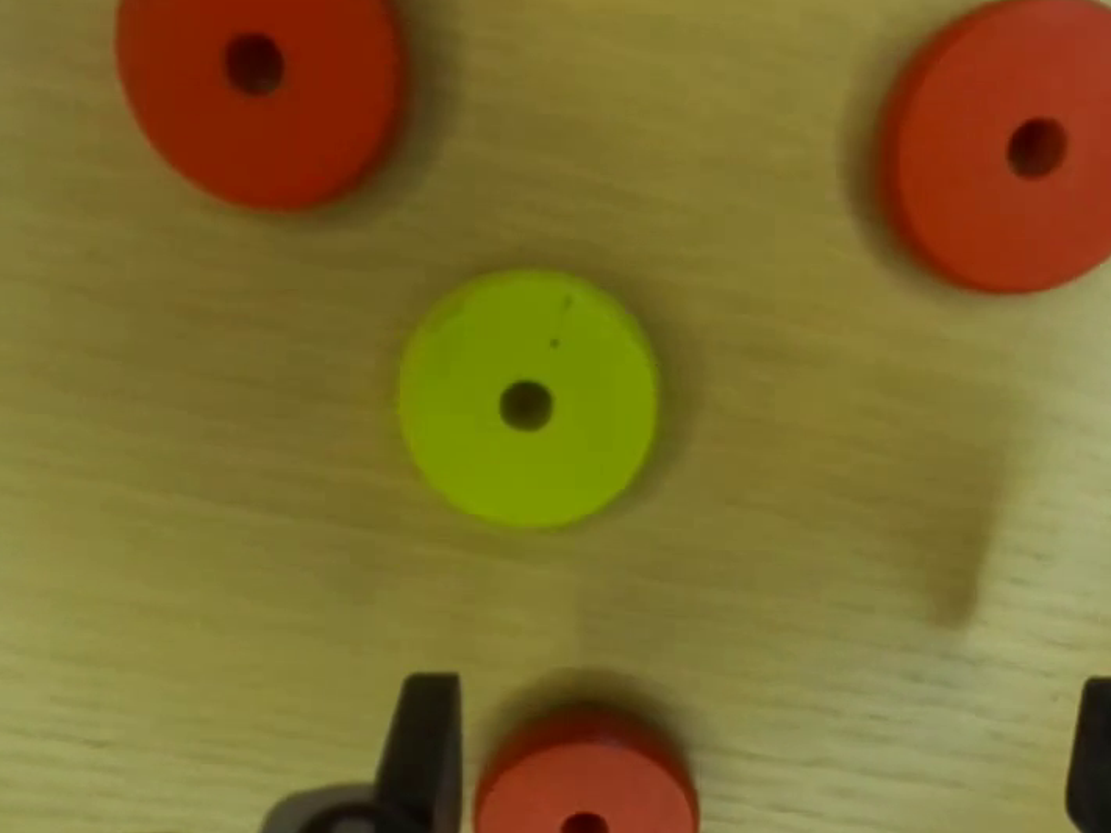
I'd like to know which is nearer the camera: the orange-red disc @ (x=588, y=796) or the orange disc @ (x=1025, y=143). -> orange disc
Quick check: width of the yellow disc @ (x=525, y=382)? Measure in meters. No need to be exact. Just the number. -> 0.04
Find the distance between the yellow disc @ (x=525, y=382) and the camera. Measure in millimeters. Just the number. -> 163
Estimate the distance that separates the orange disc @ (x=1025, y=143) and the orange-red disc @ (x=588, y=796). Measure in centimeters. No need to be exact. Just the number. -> 11
